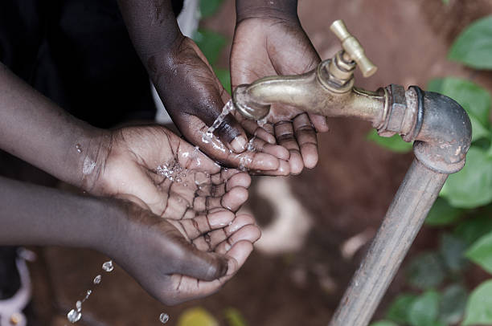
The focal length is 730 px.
Query: How much jaw opening does the faucet spout require in cm? A rough figure will do.
Result: about 3 cm
Query: I'm about to grab the corroded pipe joint at (428, 127). How wide is it in cm? A rough figure will do.
Result: about 4 cm
Query: How much distance lies between the corroded pipe joint at (428, 127) and the faucet spout at (309, 97), point to point in cm? A rough figure will do.
Result: about 8 cm
Query: How far is the brass faucet at (367, 103) from where the picture was taken in cm? A rough figure will do.
Result: about 50 cm
Query: Roughly how long would you say the corroded pipe joint at (428, 127) is in cm? A rough figure will do.
Result: about 7 cm
